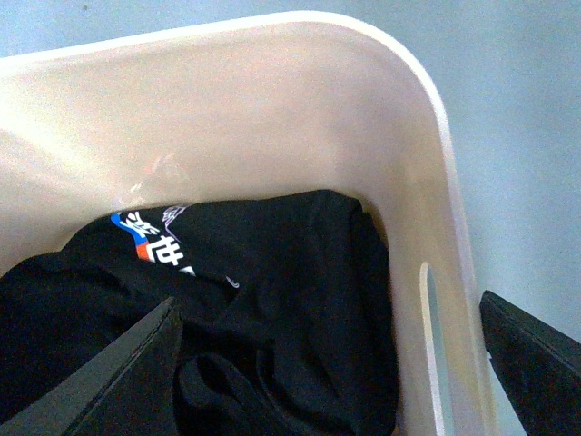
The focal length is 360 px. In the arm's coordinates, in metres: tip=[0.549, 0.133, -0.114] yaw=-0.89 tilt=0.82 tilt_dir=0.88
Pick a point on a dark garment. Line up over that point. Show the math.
Dark garment: pixel (287, 353)
Spot straight below the gripper: (345, 316)
Offset right in the image ≈ -0.037 m
Offset up in the image ≈ -0.024 m
Image right, in the arm's axes = (cos(yaw), sin(yaw)) = (cos(-0.89), sin(-0.89)) = (0.629, -0.777)
Image up, in the arm's axes = (-sin(yaw), cos(yaw)) = (0.777, 0.629)
Move = offset right * image right + offset up * image up = -0.037 * (0.629, -0.777) + (-0.024) * (0.777, 0.629) = (-0.042, 0.014) m
New position = tip + move = (0.549, 0.133) + (-0.042, 0.014) = (0.507, 0.147) m
Length of the move = sqrt((-0.042)^2 + 0.014^2) = 0.044 m
Lined up to begin with (within 0.02 m)? 0.044 >= 0.02, so no
